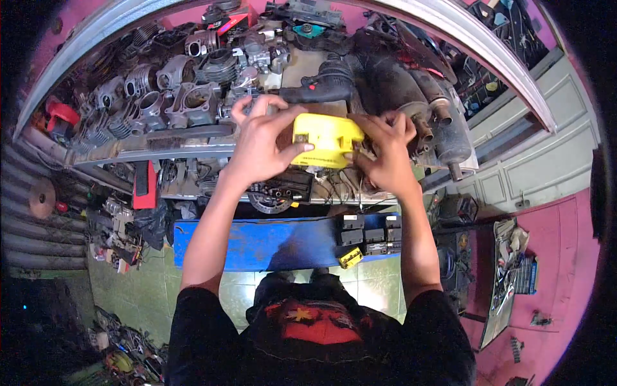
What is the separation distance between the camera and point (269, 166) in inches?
11.26

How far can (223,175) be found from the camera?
0.303 m

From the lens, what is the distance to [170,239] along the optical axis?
1.199 metres

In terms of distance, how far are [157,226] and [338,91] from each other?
1.345 metres

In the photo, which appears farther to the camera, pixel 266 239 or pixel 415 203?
pixel 266 239

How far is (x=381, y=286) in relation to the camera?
4.640ft

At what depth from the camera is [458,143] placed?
39.1 centimetres

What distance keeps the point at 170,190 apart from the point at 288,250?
74.4 cm

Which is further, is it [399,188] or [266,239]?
[266,239]

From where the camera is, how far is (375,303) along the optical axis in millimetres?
1354

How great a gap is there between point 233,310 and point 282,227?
2.896ft

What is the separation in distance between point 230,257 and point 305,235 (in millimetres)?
414

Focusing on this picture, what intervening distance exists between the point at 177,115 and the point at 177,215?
1.040 m

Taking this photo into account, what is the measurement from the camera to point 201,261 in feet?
0.972

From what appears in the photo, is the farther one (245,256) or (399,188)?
(245,256)

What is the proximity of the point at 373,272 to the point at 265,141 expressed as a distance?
1.518 m

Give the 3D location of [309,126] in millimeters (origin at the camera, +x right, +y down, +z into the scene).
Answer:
(10, -107, 304)

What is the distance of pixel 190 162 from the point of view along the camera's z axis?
2.453 ft

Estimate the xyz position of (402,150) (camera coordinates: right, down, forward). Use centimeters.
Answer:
(15.5, -6.8, 27.6)

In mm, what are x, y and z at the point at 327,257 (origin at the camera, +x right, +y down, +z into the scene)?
(131, 338, 1010)

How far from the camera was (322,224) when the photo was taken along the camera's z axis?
1011 mm
